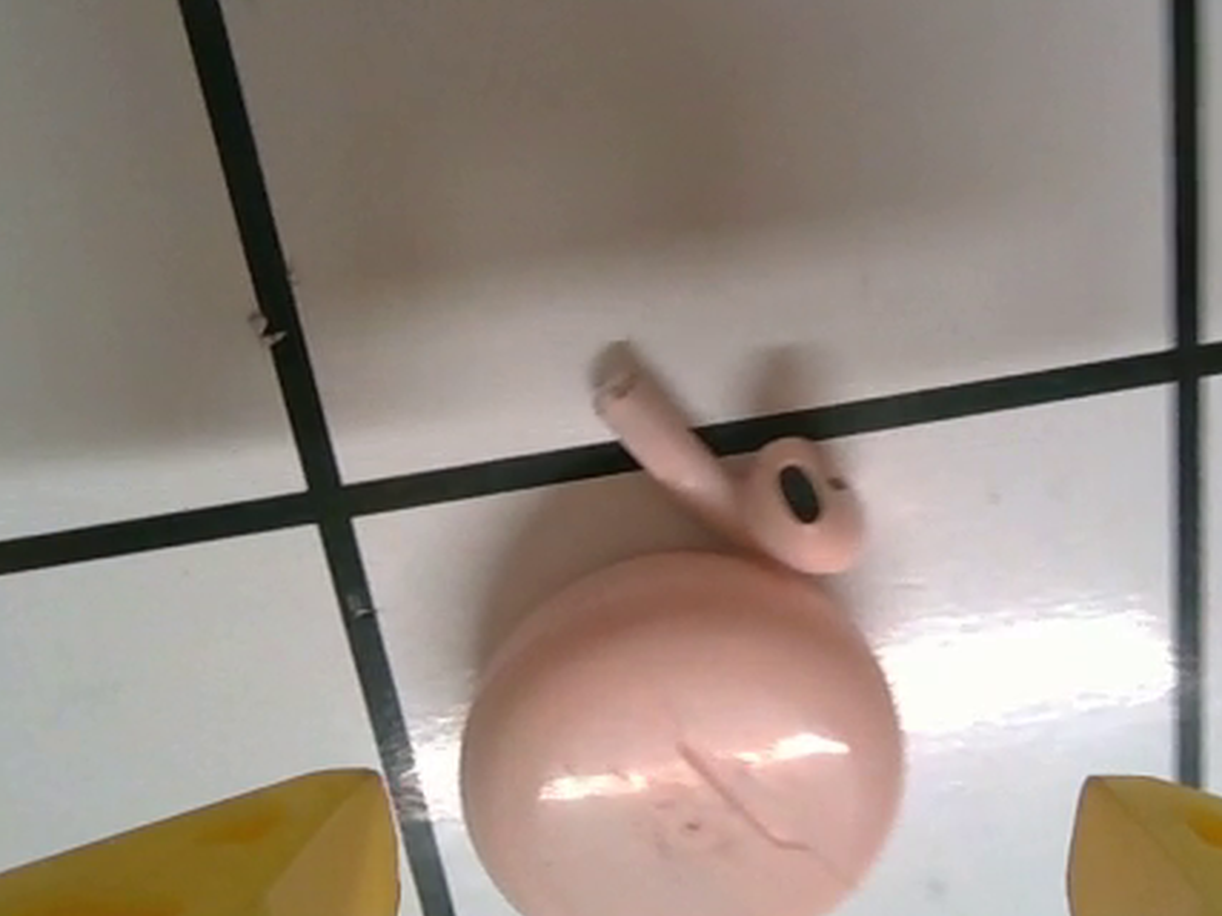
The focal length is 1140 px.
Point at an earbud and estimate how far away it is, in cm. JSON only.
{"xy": [788, 508], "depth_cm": 12.1}
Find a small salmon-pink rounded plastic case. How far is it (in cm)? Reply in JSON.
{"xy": [685, 751], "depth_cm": 12.2}
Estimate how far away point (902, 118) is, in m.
0.120
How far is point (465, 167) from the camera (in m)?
0.117
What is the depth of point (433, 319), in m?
0.121
